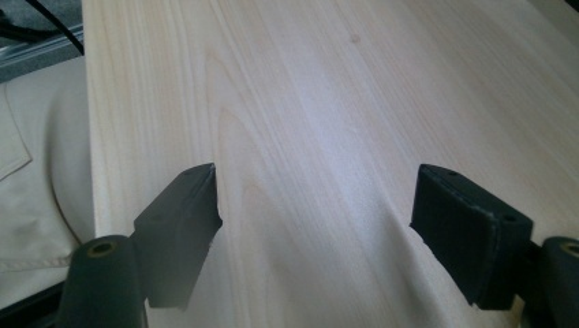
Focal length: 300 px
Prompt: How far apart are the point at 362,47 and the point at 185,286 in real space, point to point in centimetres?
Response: That's roughly 14.5 centimetres.

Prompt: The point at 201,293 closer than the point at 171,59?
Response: Yes

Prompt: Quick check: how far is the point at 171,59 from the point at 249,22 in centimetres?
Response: Roughly 5.1 centimetres.

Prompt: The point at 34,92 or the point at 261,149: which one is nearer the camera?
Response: The point at 261,149 is closest.

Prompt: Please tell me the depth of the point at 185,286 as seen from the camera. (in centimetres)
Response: 7.2 centimetres.

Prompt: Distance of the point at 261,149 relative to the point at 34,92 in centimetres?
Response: Around 26.2 centimetres, point to point.

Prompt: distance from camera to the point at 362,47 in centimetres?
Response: Looks like 16.2 centimetres.

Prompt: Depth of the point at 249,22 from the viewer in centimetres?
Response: Depth: 17.7 centimetres.

